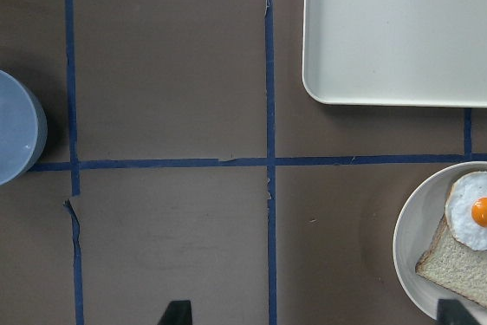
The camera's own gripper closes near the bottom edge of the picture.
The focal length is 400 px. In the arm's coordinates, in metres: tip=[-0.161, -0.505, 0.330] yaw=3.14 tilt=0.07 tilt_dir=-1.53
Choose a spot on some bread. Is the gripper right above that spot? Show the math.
Bread: at (480, 276)
Spot straight below the gripper: (291, 202)
Error right in the image ≈ 0.225 m
Error up in the image ≈ -0.089 m
Image right, in the arm's axes = (cos(yaw), sin(yaw)) = (cos(3.14), sin(3.14)) = (-1.000, 0.002)
Image up, in the arm's axes = (-sin(yaw), cos(yaw)) = (-0.002, -1.000)
Move = error right × image right + error up × image up = 0.225 × (-1.000, 0.002) + (-0.089) × (-0.002, -1.000) = (-0.225, 0.089) m
Target = tip + move = (-0.161, -0.505) + (-0.225, 0.089) = (-0.386, -0.416) m
Length of the move = √((-0.225)² + 0.089²) = 0.242 m
Lined up (within 0.02 m)? 0.242 ≥ 0.02, so no
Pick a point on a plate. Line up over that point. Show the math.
Plate: at (422, 211)
Spot straight below the gripper: (291, 202)
Error right in the image ≈ 0.160 m
Error up in the image ≈ -0.012 m
Image right, in the arm's axes = (cos(yaw), sin(yaw)) = (cos(3.14), sin(3.14)) = (-1.000, 0.002)
Image up, in the arm's axes = (-sin(yaw), cos(yaw)) = (-0.002, -1.000)
Move = error right × image right + error up × image up = 0.160 × (-1.000, 0.002) + (-0.012) × (-0.002, -1.000) = (-0.160, 0.012) m
Target = tip + move = (-0.161, -0.505) + (-0.160, 0.012) = (-0.321, -0.493) m
Length of the move = √((-0.160)² + 0.012²) = 0.160 m
Already lined up (within 0.02 m)? 0.160 ≥ 0.02, so no
